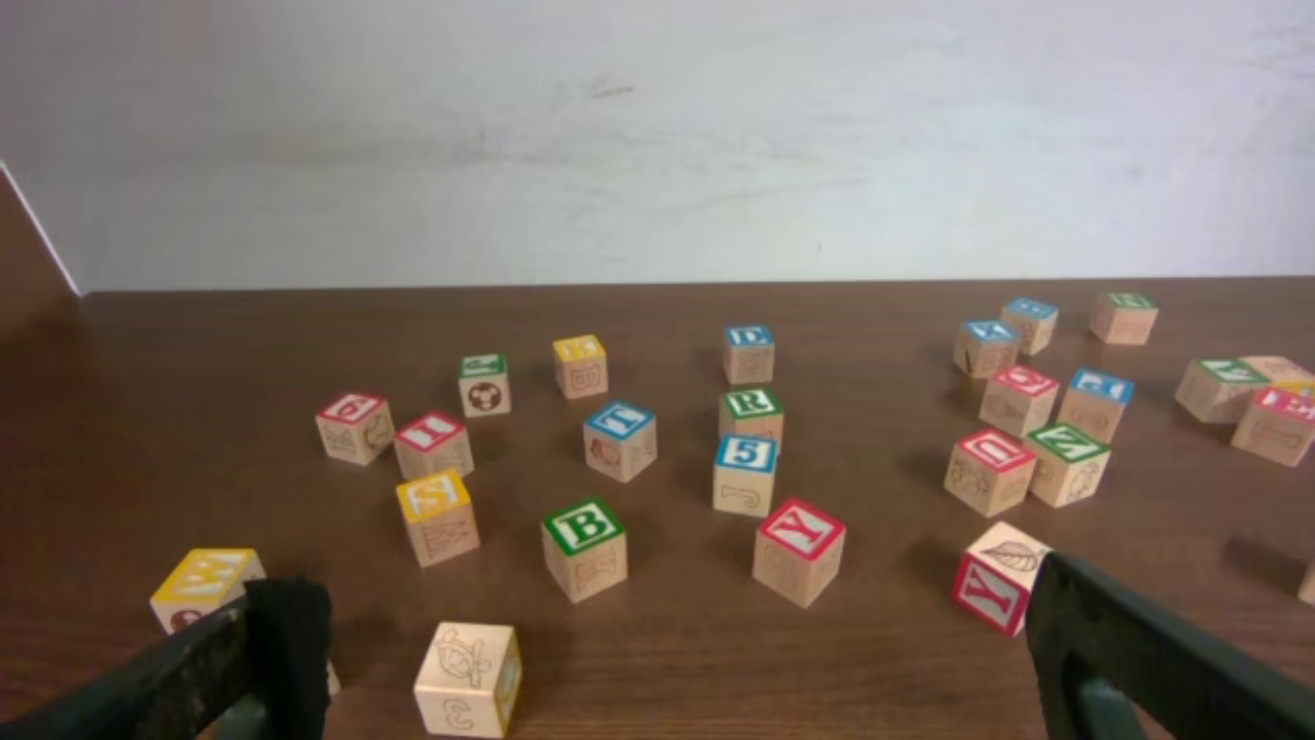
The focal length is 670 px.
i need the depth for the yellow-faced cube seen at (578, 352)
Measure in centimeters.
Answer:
about 44.7cm
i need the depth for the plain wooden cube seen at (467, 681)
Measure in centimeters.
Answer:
about 23.7cm
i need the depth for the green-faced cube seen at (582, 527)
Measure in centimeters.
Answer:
about 30.4cm
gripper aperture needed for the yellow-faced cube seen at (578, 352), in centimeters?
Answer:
about 3.4cm
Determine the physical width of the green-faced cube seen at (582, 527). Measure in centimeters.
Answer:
about 3.7cm
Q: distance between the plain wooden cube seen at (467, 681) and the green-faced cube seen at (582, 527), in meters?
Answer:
about 0.085m
